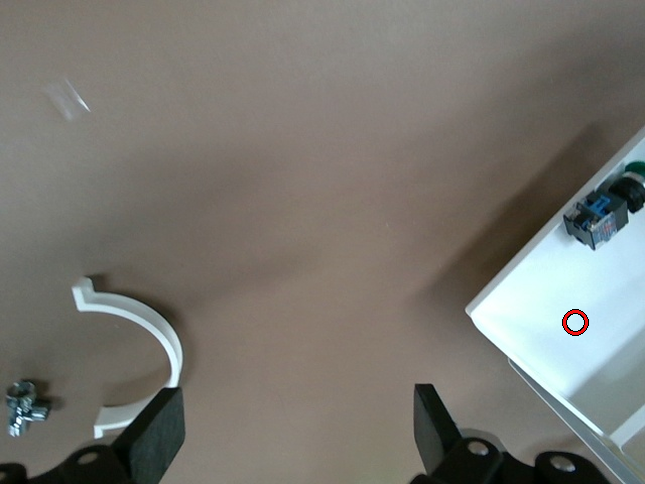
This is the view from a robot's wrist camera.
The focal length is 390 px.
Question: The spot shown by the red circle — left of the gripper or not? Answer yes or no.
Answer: no

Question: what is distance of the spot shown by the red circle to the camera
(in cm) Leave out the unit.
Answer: 42.6

